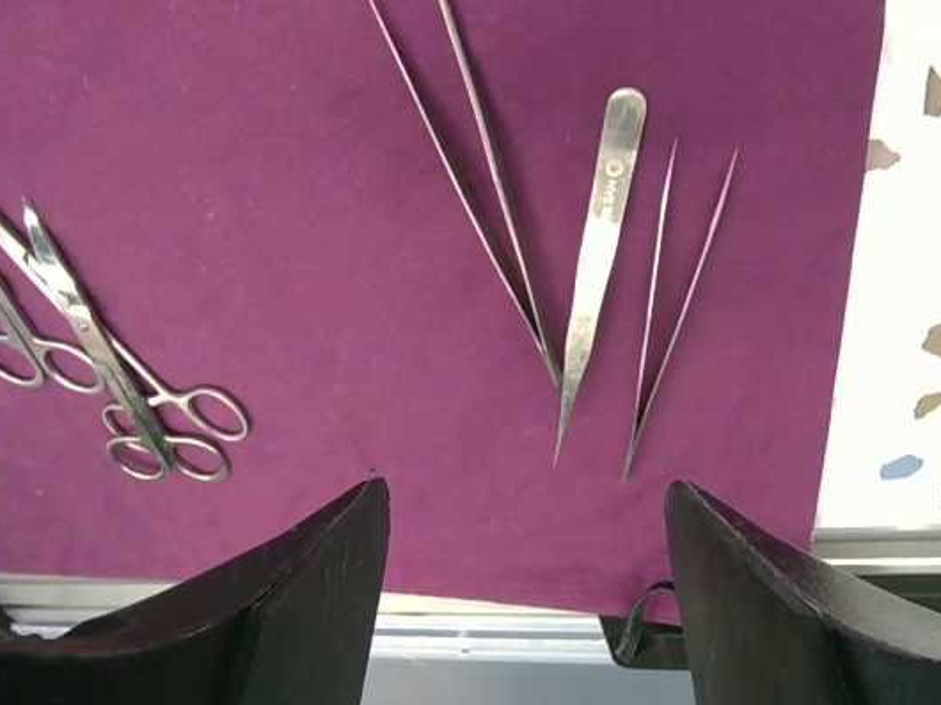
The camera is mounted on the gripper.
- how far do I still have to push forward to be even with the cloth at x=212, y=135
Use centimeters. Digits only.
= 10.7
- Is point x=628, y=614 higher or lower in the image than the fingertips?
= lower
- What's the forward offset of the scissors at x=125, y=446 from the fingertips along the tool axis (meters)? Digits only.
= 0.104
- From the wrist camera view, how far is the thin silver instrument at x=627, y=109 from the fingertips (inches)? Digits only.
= 4.0
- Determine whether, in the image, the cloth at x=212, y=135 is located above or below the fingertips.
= above
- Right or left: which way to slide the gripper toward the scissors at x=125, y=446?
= left
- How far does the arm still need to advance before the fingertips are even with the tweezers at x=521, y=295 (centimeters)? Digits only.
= 8.8
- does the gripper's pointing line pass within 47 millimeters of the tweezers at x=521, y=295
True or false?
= true
